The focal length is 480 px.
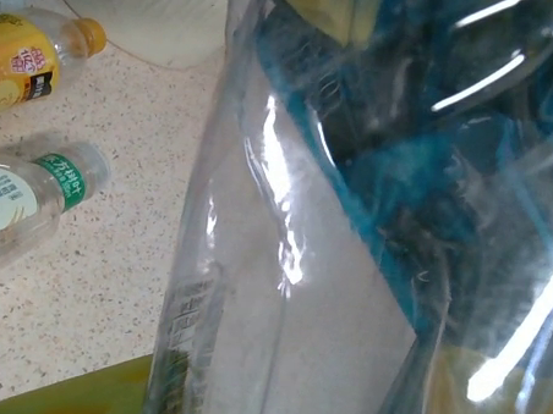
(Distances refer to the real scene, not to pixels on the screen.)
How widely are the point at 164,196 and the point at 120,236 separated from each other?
2.64 inches

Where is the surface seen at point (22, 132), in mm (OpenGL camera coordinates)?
(-190, 56, -362)

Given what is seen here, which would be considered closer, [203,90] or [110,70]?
[110,70]

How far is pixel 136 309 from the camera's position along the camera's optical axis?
1.195 ft

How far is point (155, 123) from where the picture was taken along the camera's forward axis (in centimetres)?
47.1

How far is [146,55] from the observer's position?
49.4 centimetres

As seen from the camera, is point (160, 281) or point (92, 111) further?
point (92, 111)

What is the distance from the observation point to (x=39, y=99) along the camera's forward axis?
0.353m

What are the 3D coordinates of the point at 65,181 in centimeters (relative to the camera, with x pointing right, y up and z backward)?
(-13.6, 1.7, -31.3)

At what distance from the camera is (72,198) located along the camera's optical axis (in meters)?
0.318

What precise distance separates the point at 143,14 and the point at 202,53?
0.088 m

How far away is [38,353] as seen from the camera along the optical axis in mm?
302

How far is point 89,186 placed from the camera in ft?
1.087

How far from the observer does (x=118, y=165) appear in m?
0.414

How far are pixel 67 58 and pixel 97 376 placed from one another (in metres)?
0.329

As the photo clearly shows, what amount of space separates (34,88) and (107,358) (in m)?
0.193

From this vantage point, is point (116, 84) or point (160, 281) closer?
point (160, 281)
